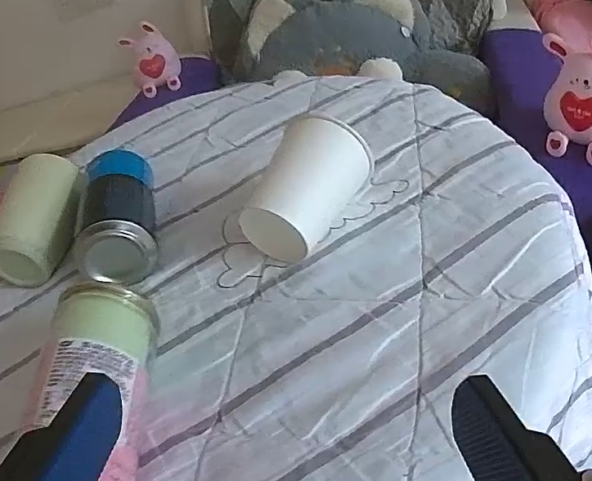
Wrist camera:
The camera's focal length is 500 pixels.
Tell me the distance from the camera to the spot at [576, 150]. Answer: 0.58 meters
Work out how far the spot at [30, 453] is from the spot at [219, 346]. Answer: 0.23 meters
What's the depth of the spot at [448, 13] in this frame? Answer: 0.97 meters
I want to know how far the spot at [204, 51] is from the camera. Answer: 1.16 meters
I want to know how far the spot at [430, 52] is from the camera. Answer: 0.93 meters
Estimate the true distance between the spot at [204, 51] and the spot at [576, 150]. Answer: 0.90 meters
